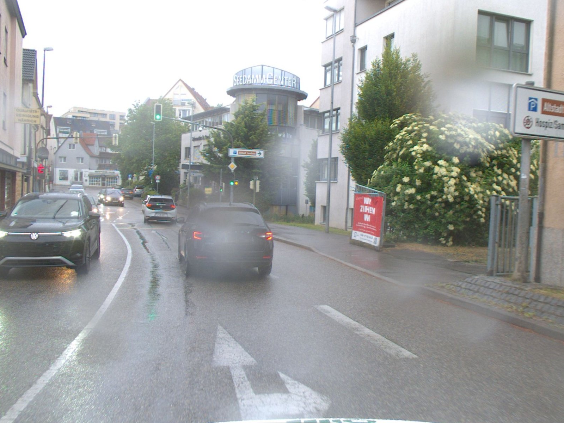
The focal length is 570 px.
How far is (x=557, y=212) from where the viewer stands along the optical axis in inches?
428

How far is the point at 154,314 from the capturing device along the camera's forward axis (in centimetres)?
797

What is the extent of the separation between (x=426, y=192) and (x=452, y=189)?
1.89 meters

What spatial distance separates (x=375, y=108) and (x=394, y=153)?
2876 millimetres

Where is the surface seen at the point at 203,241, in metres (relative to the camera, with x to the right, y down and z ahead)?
(-1.45, 0.54, 10.68)

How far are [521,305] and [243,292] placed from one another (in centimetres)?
467

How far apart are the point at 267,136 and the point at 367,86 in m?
33.2

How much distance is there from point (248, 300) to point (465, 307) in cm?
356

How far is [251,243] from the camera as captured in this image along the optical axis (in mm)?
10607

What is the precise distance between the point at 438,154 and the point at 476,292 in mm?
12522

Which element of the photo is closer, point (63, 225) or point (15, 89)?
point (63, 225)

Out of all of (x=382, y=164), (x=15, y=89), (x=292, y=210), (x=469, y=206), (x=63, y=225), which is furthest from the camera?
(x=292, y=210)

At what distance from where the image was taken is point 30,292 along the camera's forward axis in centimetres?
1067

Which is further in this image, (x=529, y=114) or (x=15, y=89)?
(x=15, y=89)

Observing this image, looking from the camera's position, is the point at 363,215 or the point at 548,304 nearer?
the point at 548,304

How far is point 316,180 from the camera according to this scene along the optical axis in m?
43.3

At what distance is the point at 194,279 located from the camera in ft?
35.1

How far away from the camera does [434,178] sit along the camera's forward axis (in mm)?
20258

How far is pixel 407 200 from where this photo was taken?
20679mm

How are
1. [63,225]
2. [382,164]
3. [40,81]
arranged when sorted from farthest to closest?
[40,81] > [382,164] > [63,225]

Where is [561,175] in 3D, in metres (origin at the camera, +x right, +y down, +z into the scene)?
(5.39, -0.67, 10.77)

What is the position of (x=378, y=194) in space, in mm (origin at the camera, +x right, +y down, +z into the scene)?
(3635, -615, 21430)

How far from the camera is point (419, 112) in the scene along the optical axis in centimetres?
2310
